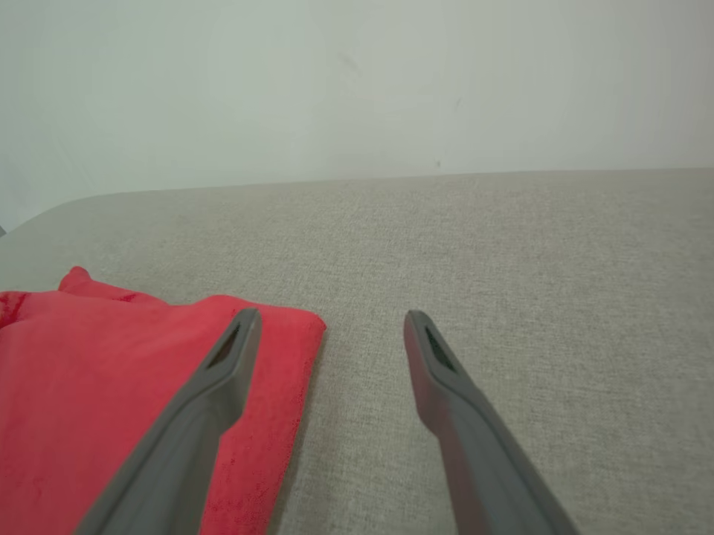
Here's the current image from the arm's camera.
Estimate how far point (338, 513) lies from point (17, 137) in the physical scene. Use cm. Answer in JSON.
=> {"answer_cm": 114.9}
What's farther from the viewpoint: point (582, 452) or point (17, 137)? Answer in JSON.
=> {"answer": "point (17, 137)"}
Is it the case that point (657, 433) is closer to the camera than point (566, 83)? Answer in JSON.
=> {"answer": true}
